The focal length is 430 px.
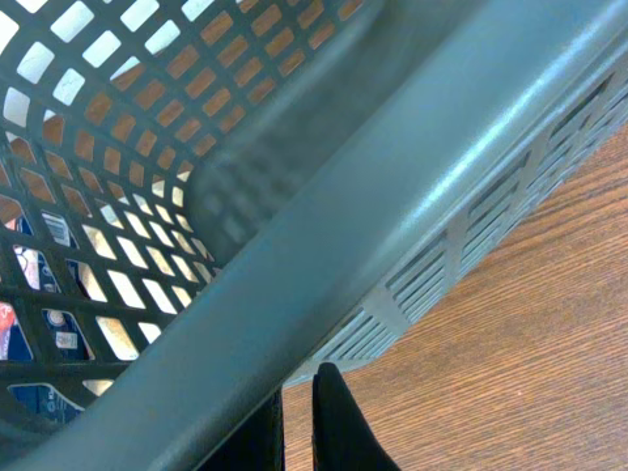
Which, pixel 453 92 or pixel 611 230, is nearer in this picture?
pixel 453 92

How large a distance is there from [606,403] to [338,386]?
10.33 inches

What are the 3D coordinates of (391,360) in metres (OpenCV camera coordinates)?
(0.057, 0.091, 0.310)

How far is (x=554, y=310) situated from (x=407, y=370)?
108 millimetres

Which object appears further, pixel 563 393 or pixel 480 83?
pixel 563 393

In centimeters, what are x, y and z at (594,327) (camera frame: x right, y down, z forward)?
(18.3, 6.0, 27.4)

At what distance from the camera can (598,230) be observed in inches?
11.55

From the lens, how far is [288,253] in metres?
0.07

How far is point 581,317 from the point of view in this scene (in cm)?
27.9

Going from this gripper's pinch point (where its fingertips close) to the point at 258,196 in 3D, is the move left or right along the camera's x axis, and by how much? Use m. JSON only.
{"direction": "left", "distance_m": 0.046}

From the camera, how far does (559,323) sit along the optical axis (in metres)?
0.28

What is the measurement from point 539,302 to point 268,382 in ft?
0.91

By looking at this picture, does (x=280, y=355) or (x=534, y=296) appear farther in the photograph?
(x=534, y=296)

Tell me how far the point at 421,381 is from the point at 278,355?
0.853 ft

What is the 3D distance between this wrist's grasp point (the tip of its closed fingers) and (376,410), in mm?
230

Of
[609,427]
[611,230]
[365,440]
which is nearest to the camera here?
[365,440]

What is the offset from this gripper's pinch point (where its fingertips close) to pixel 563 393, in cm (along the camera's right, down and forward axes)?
(16.0, 6.7, 17.3)

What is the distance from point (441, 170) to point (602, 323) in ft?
0.91

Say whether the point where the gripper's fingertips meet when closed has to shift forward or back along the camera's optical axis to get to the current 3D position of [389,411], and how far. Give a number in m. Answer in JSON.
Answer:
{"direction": "forward", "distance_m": 0.203}

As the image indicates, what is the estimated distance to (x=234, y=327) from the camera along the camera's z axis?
67 mm

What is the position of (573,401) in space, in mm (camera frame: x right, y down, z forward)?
(164, 104, 265)

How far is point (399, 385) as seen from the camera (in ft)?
0.99

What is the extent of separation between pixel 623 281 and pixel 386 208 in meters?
0.29

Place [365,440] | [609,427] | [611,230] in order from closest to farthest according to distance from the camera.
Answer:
[365,440]
[609,427]
[611,230]

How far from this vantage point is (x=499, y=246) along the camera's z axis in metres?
0.31

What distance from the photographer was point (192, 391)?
6.7 cm

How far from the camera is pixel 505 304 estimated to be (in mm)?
297
